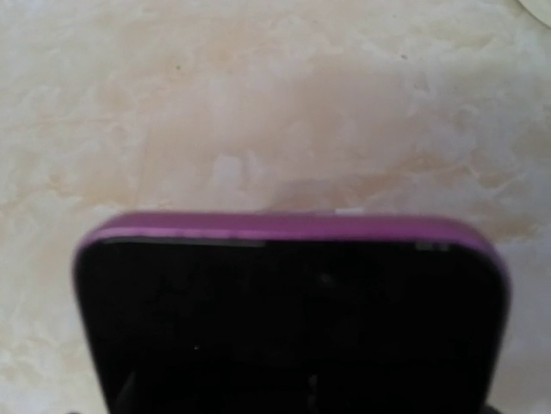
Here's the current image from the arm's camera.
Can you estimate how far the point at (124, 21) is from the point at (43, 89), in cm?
Straight line: 5.8 cm.
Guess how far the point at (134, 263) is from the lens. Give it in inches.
Maybe 2.5 in.
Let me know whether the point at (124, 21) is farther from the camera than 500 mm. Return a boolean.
false
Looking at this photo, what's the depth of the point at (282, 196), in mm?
Looks like 179 mm.
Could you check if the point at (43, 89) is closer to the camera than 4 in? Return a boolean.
false
